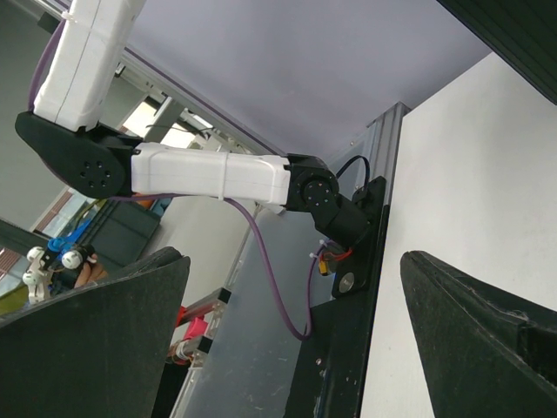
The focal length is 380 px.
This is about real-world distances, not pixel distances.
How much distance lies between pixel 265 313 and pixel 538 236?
1.597 ft

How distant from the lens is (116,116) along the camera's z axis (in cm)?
320.4

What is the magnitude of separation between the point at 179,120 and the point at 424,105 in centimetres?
298.1

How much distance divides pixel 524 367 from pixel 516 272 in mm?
292

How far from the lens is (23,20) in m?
2.885

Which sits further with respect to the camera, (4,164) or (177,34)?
(4,164)

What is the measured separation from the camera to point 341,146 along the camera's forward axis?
830mm

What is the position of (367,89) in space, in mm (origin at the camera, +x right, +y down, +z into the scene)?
(169, -226, 697)

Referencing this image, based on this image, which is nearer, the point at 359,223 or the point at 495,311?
the point at 495,311

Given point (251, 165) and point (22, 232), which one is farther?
point (22, 232)

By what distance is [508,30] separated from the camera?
0.984ft

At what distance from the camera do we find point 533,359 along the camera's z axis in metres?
0.064

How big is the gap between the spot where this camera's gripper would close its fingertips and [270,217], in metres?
0.862

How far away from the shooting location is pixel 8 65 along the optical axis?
107.16 inches

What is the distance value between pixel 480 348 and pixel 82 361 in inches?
3.46

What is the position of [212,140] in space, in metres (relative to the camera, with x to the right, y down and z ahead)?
(-0.576, -0.605, 3.361)

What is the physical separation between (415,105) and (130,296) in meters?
0.698

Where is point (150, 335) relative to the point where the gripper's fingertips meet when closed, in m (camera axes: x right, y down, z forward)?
(-0.045, 0.021, -0.033)

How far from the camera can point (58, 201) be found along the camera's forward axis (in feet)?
8.438

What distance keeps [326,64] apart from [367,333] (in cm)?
48.2

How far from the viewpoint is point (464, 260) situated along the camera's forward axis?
367 mm

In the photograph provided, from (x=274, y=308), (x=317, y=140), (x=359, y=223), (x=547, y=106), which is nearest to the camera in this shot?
(x=547, y=106)

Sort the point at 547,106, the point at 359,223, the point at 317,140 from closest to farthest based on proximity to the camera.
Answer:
1. the point at 547,106
2. the point at 359,223
3. the point at 317,140

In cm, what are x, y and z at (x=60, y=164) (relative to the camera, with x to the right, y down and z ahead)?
(-24.5, -5.1, 43.5)

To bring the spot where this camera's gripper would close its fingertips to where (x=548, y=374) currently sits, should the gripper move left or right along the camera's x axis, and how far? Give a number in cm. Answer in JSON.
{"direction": "right", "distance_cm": 4.0}

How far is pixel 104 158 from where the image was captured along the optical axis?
43.4cm

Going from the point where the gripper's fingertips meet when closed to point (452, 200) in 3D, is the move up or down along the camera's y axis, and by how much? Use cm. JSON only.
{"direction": "up", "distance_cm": 2.7}
